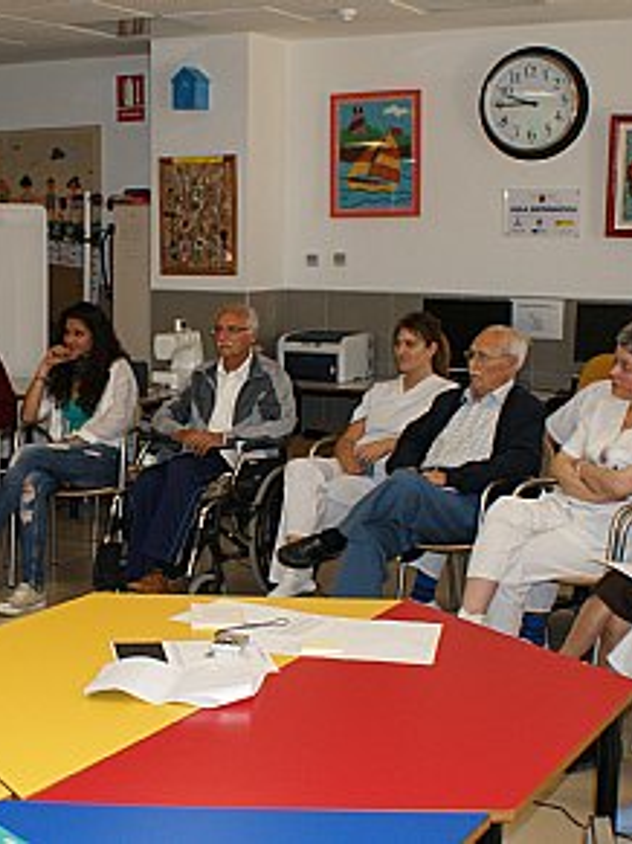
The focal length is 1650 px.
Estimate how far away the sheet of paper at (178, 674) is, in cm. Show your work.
Opposite edges: (100, 667), (264, 682)
Actual span: about 30.6 cm
Apparent span = sqrt((264 - 100)^2 + (682 - 667)^2) = 165 px
Depth = focal length * actual span / apparent span = 1650 * 30.6 / 165 = 306.0 cm
